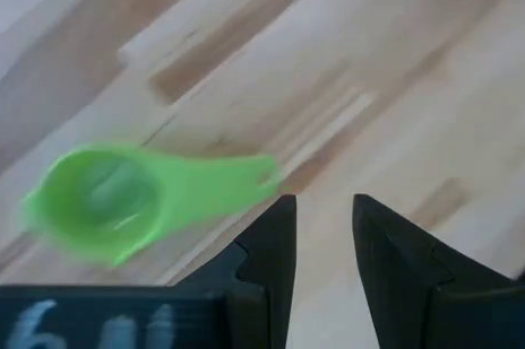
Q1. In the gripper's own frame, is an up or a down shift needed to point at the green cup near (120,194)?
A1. down

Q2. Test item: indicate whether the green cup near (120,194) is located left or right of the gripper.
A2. left

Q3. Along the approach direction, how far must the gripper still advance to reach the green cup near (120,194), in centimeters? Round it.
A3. about 11 cm

